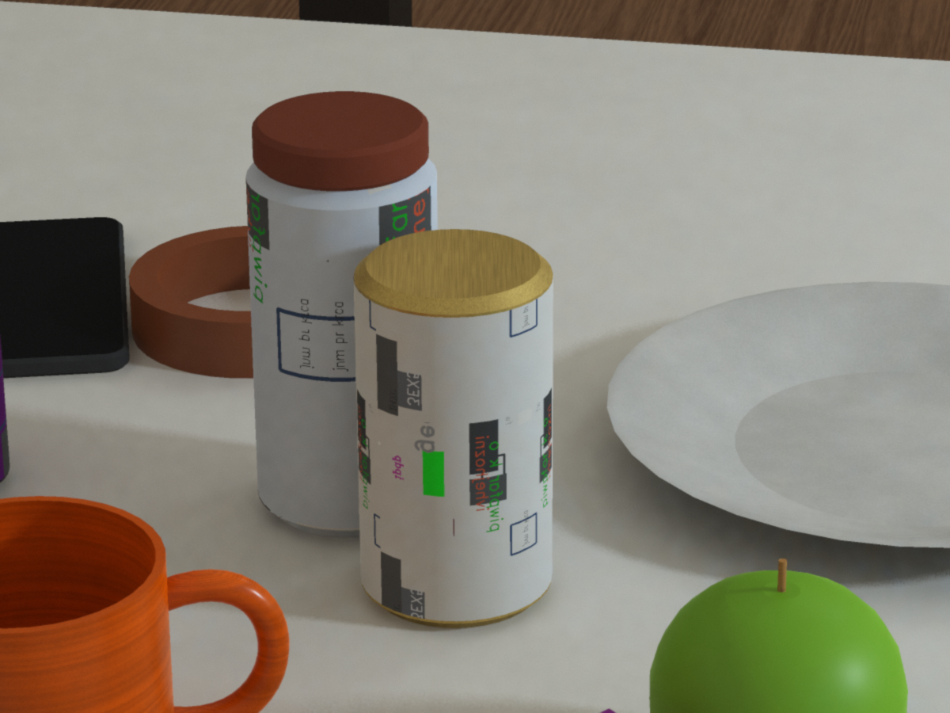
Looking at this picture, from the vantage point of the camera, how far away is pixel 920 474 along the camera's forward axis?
119.9cm

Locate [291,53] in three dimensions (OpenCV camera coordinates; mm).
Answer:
(-91, -151, 1630)

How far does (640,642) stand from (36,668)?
0.235 m

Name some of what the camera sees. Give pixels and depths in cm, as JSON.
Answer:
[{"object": "can", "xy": [454, 426], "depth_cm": 107.1}]

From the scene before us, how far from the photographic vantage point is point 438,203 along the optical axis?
145.1cm

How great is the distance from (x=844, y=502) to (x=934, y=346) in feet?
0.431

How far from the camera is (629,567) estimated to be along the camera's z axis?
114.5cm

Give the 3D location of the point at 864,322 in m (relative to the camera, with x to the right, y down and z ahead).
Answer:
(0.155, -0.013, 1.299)

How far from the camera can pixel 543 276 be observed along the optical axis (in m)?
1.076

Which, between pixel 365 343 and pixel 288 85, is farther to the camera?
pixel 288 85

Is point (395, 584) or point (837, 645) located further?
point (395, 584)

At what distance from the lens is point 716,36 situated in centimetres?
345.0

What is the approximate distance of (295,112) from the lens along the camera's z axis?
44.73 inches

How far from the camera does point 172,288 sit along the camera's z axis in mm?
1343

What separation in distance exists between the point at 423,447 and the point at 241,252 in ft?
0.995

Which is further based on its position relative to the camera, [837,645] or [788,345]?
[788,345]

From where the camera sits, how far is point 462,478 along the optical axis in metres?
1.079

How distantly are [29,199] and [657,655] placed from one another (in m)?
0.554
